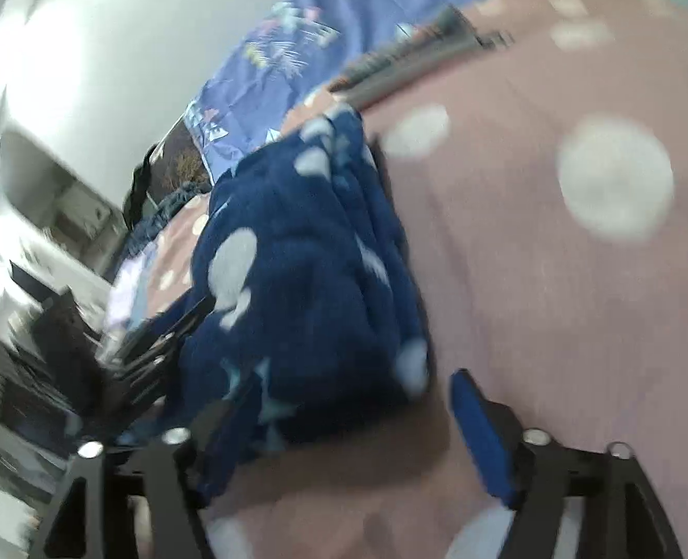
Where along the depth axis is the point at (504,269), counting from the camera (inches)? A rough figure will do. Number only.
5
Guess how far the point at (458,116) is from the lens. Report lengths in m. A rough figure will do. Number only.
0.22
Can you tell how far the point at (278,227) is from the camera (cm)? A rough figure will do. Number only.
18
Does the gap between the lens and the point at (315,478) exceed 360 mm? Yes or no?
no
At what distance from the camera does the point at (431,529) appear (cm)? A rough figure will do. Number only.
10
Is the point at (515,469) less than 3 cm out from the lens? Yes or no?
no
